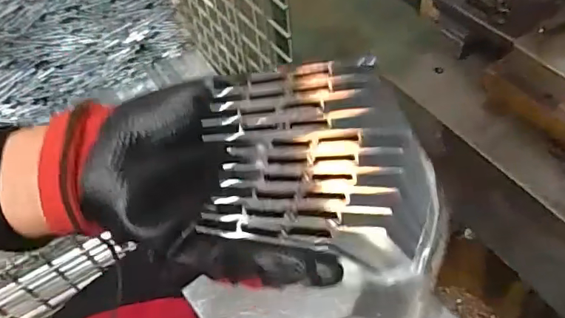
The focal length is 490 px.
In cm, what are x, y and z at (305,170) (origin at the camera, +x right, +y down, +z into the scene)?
(1.0, 0.5, 21.2)

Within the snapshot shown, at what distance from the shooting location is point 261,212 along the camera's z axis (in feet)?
0.692

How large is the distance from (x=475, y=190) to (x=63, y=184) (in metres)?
0.437

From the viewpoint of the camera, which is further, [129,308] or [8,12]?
[8,12]

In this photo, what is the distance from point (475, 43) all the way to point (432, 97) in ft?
0.255

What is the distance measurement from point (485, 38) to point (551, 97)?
10.0 centimetres

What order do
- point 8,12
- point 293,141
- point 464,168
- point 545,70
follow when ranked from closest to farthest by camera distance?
point 293,141 → point 545,70 → point 464,168 → point 8,12

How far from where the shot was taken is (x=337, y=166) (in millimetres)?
208

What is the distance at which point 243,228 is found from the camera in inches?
8.29

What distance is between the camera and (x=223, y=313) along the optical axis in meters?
0.565

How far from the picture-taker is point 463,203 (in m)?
0.554

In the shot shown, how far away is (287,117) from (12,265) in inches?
24.71

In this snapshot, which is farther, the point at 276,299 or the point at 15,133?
the point at 276,299

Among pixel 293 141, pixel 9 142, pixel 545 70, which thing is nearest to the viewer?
pixel 293 141

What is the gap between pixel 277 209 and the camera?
210mm

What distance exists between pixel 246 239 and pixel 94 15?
0.909m

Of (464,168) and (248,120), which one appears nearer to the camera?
(248,120)

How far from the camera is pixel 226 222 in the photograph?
0.702 ft

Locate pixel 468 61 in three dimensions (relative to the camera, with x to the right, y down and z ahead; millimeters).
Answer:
(210, -110, 549)

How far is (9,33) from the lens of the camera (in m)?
0.916

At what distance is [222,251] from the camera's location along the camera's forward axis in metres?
0.219

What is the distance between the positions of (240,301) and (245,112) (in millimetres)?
388

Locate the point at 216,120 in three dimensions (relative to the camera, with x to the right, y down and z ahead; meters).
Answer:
(-0.032, -0.019, 0.237)
